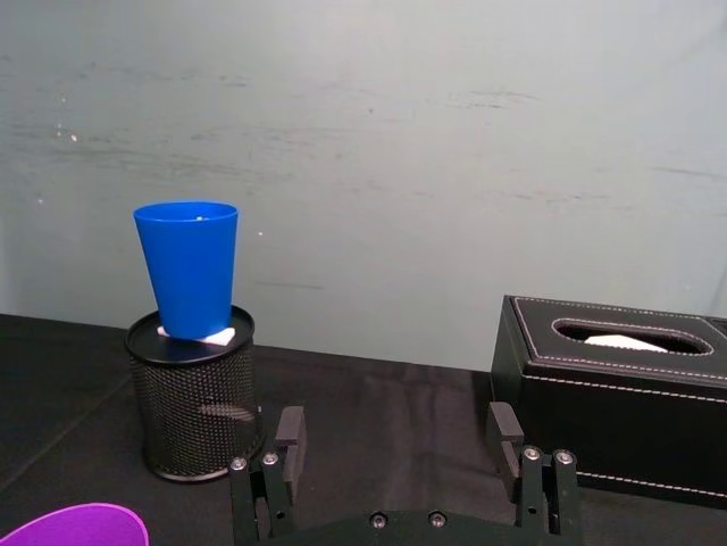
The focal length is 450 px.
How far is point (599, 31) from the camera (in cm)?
60.5
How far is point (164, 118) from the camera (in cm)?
71.7
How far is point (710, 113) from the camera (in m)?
0.621
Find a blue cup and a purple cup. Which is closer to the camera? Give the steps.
Blue cup: pixel (187, 236), depth ≈ 25.9 cm
Purple cup: pixel (97, 523), depth ≈ 19.1 cm
Comparison: 19.1 < 25.9
Closer: purple cup
